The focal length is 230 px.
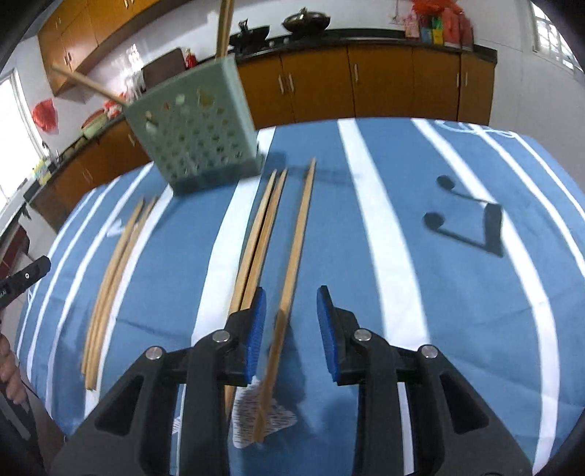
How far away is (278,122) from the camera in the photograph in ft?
4.104

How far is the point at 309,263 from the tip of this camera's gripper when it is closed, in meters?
0.041

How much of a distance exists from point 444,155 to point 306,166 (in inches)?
7.16

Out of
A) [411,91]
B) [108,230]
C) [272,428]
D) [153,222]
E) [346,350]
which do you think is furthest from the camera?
[411,91]

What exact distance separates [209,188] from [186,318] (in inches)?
6.62

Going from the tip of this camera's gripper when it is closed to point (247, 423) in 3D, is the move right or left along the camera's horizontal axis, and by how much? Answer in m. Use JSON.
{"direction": "left", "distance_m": 0.027}

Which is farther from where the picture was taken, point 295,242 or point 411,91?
point 411,91

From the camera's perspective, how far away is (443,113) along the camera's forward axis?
1.099 metres

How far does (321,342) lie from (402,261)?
8.1 centimetres

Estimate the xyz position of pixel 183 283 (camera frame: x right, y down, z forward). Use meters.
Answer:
(-0.093, 0.038, 0.174)

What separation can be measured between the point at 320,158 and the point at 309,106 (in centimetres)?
114.8

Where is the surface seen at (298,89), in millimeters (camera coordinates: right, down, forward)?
(39, -858, 1090)

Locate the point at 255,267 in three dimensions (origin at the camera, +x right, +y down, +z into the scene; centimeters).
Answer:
(-2.7, 2.1, 16.7)

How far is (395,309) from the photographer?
128 mm

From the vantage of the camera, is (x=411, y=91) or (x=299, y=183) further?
(x=411, y=91)

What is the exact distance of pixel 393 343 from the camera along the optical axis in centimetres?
11.4

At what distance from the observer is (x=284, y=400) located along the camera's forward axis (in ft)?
0.346

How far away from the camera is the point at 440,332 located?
0.109 metres

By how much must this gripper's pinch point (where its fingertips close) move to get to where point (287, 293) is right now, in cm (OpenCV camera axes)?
(-0.4, 0.0, 1.9)

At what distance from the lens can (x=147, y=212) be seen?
0.861 ft

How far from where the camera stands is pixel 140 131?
7.45 inches

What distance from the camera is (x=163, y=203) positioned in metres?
0.270

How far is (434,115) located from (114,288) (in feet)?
5.704

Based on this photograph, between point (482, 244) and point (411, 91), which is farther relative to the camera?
point (411, 91)

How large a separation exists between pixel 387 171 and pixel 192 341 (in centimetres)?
24.1

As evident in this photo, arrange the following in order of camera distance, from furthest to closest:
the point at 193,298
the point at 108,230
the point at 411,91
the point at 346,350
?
the point at 411,91, the point at 108,230, the point at 193,298, the point at 346,350

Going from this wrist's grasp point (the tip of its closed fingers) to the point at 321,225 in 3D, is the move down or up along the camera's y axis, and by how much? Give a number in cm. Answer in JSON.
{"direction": "up", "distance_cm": 4.8}
